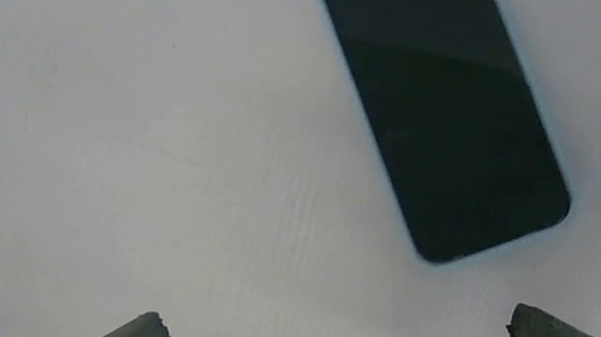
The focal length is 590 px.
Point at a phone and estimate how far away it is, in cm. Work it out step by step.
Location: (469, 158)
Edge pixels: (366, 115), (517, 59)
Size in the image = sqrt((517 - 366)^2 + (115 - 59)^2) = 161 px
Physical size: about 6.9 cm
Depth = focal length * physical size / size in the image = 590 * 6.9 / 161 = 25.3 cm
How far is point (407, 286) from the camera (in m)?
0.277
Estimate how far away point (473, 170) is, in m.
0.253
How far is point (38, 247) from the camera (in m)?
0.356
